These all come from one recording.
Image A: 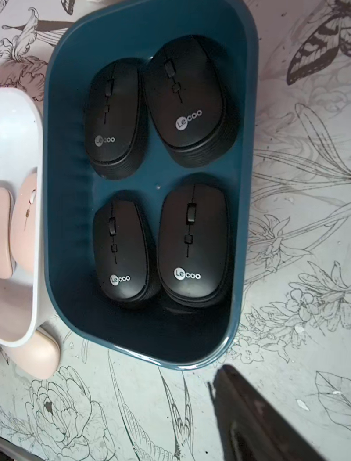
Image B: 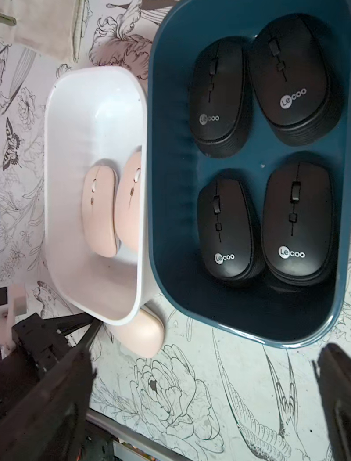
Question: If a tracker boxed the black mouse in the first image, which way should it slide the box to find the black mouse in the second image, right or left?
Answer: right

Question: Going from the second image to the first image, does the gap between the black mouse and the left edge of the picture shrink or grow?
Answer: shrink

